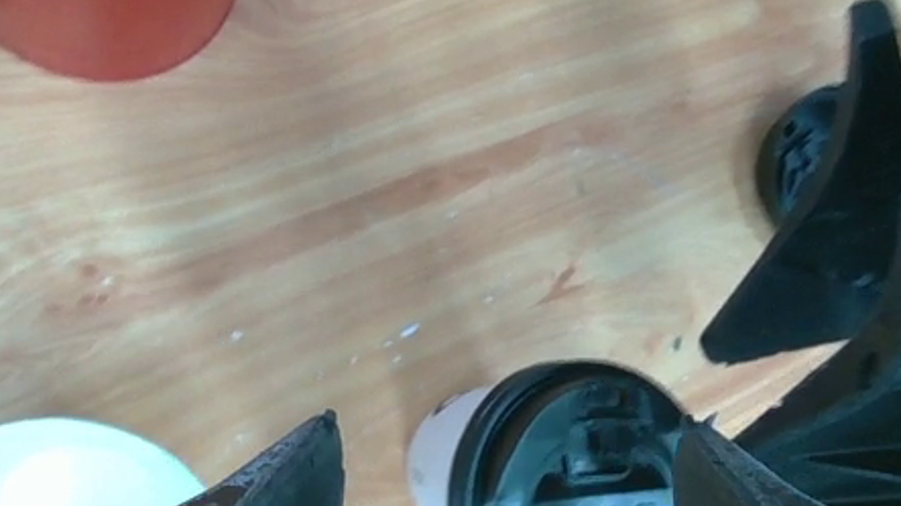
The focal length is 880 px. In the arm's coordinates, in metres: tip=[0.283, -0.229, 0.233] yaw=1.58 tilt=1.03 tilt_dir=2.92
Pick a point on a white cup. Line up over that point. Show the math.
White cup: pixel (35, 488)
Spot straight below the gripper: (306, 421)
Error right in the image: about -0.096 m
Error up in the image: about -0.025 m
Image right, in the arm's axes = (cos(yaw), sin(yaw)) = (cos(1.58), sin(1.58)) = (-0.009, 1.000)
Image up, in the arm's axes = (-sin(yaw), cos(yaw)) = (-1.000, -0.009)
Move = error right * image right + error up * image up = -0.096 * (-0.009, 1.000) + (-0.025) * (-1.000, -0.009) = (0.026, -0.096) m
Goal = tip + move = (0.283, -0.229) + (0.026, -0.096) = (0.309, -0.325) m
Length of the move = sqrt(0.026^2 + (-0.096)^2) = 0.099 m
Lined up before the move (within 0.02 m)? 0.099 >= 0.02, so no
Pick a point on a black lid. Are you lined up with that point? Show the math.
Black lid: pixel (562, 462)
Spot straight below the gripper: (306, 421)
Error right in the image: about 0.058 m
Error up in the image: about -0.010 m
Image right, in the arm's axes = (cos(yaw), sin(yaw)) = (cos(1.58), sin(1.58)) = (-0.009, 1.000)
Image up, in the arm's axes = (-sin(yaw), cos(yaw)) = (-1.000, -0.009)
Move = error right * image right + error up * image up = 0.058 * (-0.009, 1.000) + (-0.010) * (-1.000, -0.009) = (0.009, 0.058) m
Goal = tip + move = (0.283, -0.229) + (0.009, 0.058) = (0.292, -0.171) m
Length of the move = sqrt(0.009^2 + 0.058^2) = 0.059 m
Lined up (within 0.02 m)? 0.059 >= 0.02, so no
